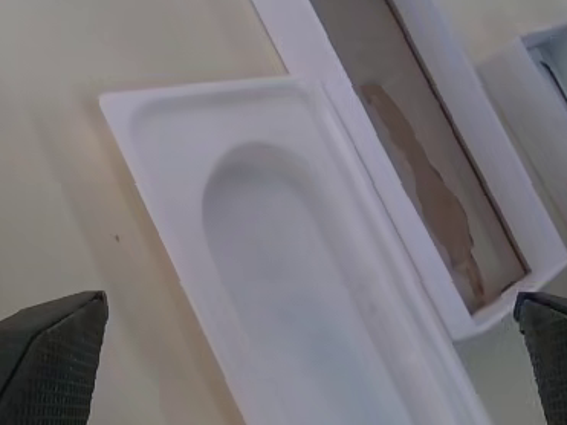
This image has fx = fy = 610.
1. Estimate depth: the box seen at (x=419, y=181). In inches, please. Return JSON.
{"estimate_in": 9.9}
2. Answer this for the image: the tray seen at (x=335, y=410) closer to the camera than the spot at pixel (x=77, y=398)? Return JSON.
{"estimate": false}
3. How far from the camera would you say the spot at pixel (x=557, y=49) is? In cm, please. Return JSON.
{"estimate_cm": 38.9}
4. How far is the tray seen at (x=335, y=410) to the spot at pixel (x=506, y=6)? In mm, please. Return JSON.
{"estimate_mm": 325}
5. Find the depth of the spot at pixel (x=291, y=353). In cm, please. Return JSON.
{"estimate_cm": 17.1}
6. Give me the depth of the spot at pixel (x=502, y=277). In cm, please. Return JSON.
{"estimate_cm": 26.2}
